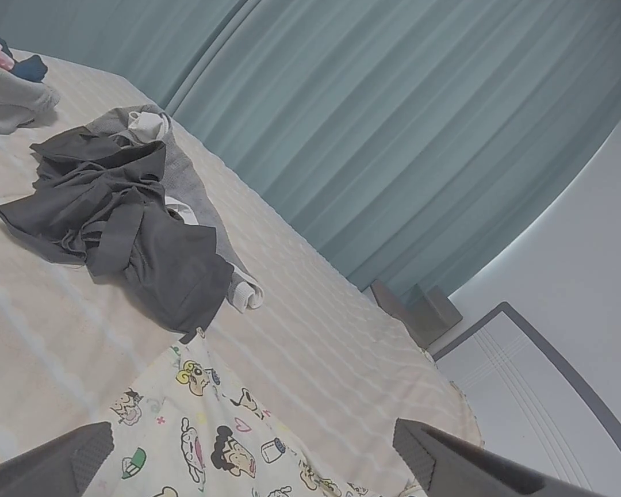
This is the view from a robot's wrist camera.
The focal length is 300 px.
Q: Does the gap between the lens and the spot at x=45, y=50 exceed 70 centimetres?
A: yes
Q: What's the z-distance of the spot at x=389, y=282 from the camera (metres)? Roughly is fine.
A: 1.68 metres
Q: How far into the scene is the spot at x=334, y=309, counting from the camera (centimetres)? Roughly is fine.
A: 87 centimetres
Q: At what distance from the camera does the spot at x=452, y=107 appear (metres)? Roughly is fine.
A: 1.30 metres
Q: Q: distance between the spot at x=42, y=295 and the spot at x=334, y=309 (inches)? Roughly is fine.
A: 29 inches
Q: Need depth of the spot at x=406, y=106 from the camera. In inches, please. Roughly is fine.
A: 51 inches
